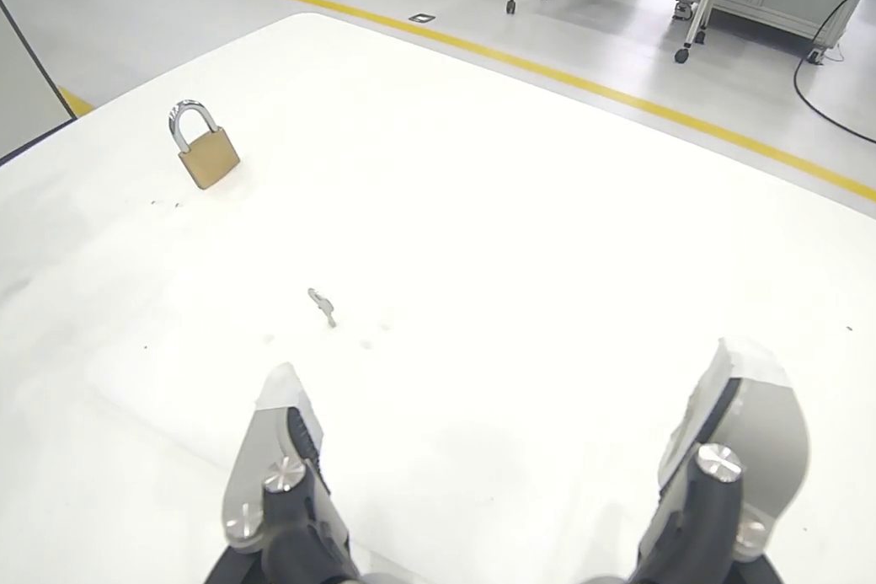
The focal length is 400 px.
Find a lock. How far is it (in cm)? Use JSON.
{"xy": [205, 145], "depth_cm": 32.2}
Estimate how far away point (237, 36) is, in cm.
205.5
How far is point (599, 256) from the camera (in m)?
0.31
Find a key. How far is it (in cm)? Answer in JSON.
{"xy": [323, 305], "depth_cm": 26.5}
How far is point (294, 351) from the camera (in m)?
0.26
